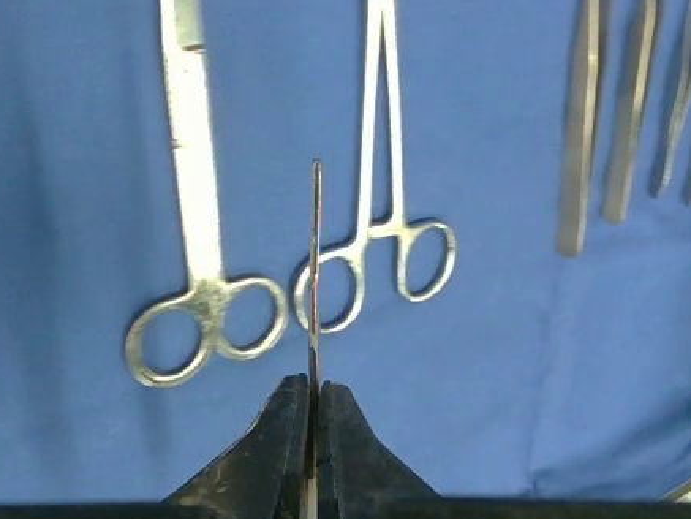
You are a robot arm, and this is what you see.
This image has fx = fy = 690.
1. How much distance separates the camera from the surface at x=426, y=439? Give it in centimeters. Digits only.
28.9
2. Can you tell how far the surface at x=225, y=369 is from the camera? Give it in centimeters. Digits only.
21.5
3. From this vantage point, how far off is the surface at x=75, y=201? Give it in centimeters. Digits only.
17.1
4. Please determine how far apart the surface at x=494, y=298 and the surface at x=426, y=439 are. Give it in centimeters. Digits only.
6.6
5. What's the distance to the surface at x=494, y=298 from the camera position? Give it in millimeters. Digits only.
284
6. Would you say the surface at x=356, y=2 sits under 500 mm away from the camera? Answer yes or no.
Yes.
